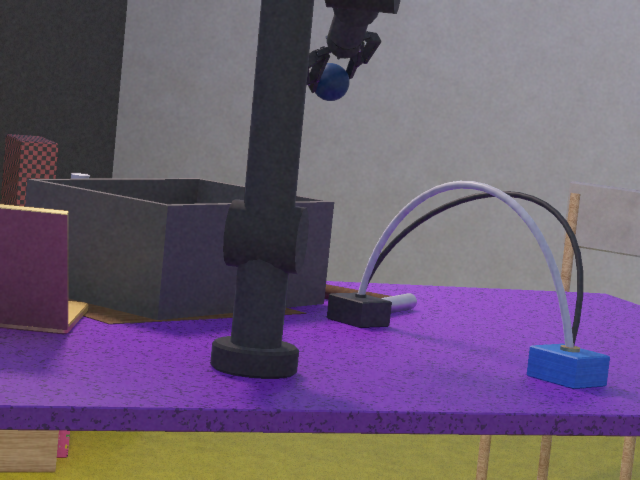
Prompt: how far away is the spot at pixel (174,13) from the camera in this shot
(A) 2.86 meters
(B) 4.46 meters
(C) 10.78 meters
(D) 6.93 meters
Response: (D)

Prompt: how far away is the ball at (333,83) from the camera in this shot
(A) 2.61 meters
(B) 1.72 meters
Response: (A)

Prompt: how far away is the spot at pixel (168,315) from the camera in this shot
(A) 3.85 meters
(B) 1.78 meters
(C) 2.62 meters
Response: (C)

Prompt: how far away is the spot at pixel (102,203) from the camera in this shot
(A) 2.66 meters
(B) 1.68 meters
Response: (A)

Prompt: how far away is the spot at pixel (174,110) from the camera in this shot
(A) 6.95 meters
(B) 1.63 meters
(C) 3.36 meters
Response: (A)

